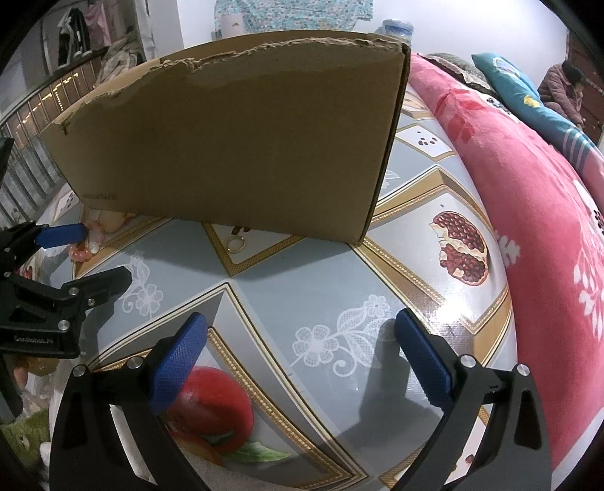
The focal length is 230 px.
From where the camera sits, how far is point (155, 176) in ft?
0.397

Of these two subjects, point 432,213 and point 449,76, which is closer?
point 432,213

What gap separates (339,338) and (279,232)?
0.246 ft

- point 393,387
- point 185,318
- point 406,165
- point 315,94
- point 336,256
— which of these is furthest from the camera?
point 406,165

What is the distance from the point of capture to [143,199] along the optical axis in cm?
14.6

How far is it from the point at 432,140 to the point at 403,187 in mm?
111

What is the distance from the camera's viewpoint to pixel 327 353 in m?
0.105

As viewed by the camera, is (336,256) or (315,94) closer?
(315,94)

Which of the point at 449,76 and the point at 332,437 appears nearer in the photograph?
the point at 332,437

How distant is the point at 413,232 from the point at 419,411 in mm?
112

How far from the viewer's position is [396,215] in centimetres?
15.4

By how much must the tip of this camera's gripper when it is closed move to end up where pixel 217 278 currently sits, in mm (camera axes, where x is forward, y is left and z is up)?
(2, 50, 19)

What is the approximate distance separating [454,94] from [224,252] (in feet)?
1.576

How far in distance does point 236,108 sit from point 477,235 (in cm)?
17.9

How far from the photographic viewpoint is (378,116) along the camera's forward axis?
0.072m

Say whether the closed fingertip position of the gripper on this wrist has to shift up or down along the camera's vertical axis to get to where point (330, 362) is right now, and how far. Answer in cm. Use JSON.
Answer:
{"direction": "down", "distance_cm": 1.8}

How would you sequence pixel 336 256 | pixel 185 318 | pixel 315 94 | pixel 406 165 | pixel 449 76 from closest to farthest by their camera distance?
pixel 315 94, pixel 185 318, pixel 336 256, pixel 406 165, pixel 449 76

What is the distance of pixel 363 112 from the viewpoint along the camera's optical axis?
7.3 cm

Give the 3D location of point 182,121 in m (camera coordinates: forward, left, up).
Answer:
(0.086, 0.055, 0.060)

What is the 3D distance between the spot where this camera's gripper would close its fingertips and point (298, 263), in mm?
29

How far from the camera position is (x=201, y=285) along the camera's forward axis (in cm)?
12.8

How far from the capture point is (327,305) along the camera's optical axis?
0.120 m

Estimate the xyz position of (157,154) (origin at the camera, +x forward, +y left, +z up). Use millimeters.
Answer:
(105, 80, 54)

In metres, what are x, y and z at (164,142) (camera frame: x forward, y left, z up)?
(0.097, 0.071, 0.056)

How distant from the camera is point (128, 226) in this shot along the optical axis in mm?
159

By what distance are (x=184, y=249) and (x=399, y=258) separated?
140 millimetres

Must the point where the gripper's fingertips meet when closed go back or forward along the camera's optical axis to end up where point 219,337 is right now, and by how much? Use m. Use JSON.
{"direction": "back", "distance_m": 0.018}
